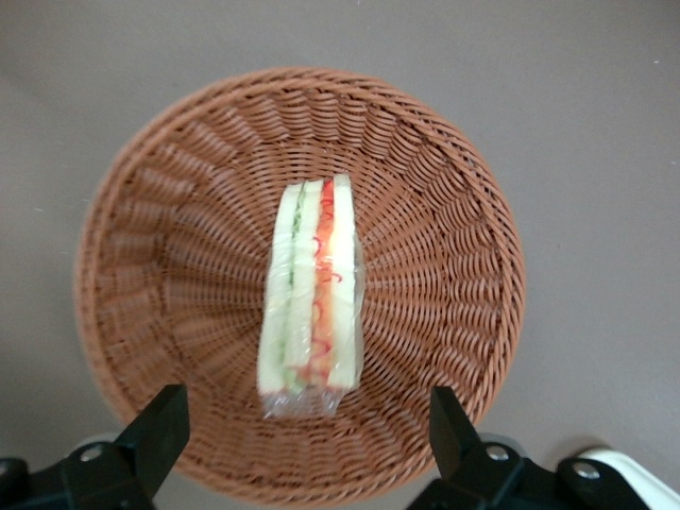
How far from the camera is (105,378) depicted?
0.27 meters

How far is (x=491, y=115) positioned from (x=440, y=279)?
13.3 cm

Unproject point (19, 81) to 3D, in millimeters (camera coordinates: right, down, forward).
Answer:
(-235, -131, 299)

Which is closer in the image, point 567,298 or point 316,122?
point 316,122

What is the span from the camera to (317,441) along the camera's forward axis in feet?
1.02

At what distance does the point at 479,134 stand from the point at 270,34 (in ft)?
0.57

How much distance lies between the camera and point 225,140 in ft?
0.93

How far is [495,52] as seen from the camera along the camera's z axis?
31.2cm

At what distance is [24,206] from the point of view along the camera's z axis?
30.8 centimetres

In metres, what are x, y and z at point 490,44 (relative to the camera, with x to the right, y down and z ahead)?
(0.112, -0.164, 0.311)

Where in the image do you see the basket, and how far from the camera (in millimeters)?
[458, 213], 290 millimeters

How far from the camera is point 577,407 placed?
1.130 ft

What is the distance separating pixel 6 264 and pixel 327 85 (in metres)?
0.28

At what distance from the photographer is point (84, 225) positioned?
0.853 feet

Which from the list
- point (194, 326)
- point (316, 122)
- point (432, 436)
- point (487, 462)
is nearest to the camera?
point (487, 462)

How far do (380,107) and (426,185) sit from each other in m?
0.07

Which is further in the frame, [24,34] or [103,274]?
[24,34]

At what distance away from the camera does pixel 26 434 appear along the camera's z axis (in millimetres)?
326
